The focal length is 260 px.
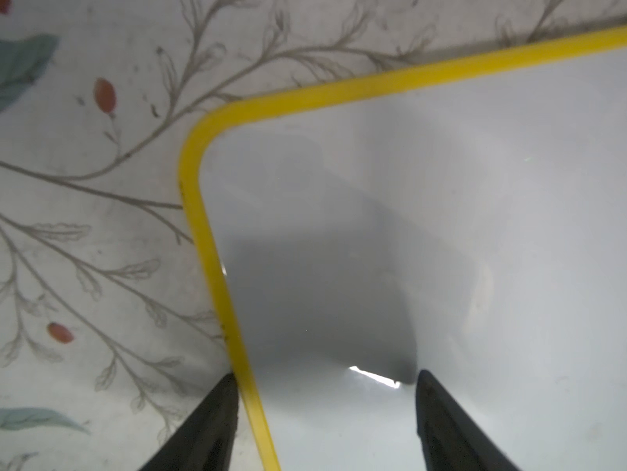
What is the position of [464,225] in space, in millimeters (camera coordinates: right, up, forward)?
(51, 3, 86)

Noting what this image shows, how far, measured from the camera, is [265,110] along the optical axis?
7.8cm

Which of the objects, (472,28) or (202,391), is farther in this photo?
(202,391)

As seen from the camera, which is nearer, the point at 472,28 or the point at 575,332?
the point at 472,28

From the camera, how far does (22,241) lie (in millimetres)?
83

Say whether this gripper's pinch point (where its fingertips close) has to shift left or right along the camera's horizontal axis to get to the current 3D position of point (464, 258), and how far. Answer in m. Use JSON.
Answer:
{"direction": "right", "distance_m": 0.048}

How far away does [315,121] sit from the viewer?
7.9 cm

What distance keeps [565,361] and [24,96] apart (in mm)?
200

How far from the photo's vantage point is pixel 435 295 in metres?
0.094

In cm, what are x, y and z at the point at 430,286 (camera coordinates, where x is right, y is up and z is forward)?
(4.2, -1.7, 9.3)

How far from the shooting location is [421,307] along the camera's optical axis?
3.74 inches

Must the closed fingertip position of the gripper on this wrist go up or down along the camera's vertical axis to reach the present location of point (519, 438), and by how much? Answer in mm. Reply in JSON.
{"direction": "down", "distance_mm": 32}

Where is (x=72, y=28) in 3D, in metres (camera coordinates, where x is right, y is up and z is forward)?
(-0.064, 0.051, 0.073)

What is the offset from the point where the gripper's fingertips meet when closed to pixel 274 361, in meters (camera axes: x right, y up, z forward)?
(-0.018, 0.008, 0.002)

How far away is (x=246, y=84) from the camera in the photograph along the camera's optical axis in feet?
0.253

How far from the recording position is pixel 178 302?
0.297ft

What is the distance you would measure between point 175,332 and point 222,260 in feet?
0.098

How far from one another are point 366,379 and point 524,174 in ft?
0.287

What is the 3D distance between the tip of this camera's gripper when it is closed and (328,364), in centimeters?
0.7

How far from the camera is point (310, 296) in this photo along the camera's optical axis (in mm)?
92

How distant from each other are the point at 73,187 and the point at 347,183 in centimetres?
8.2

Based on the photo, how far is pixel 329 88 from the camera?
0.077m

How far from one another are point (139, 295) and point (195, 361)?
29 mm

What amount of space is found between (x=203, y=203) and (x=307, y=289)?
0.042 m

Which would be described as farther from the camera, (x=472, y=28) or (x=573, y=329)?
(x=573, y=329)
